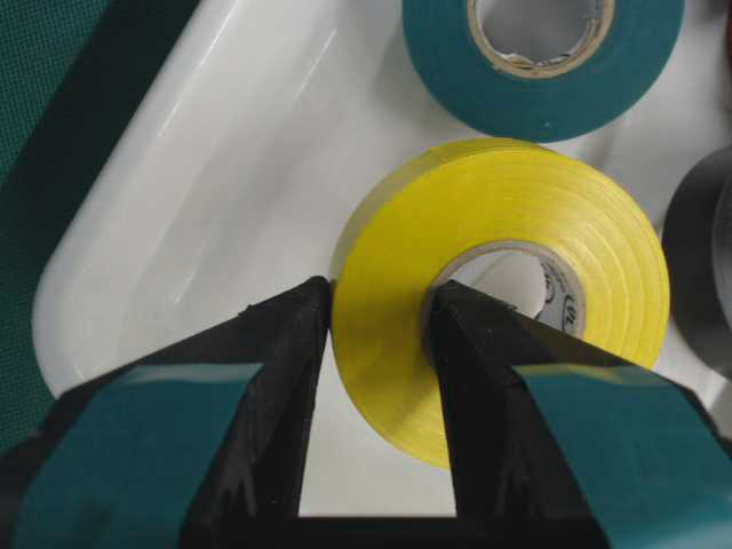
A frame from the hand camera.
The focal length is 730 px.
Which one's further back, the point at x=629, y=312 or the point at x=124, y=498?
The point at x=629, y=312
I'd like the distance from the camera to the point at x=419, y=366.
Around 139 mm
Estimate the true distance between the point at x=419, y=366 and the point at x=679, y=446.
Around 68 mm
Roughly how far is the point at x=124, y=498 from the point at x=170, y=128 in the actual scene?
Around 142 mm
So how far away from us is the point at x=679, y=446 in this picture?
Around 74 mm
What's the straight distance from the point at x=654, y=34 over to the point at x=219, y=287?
Around 140 mm
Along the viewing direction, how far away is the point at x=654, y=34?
Around 191 mm
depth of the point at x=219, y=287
Around 217 mm
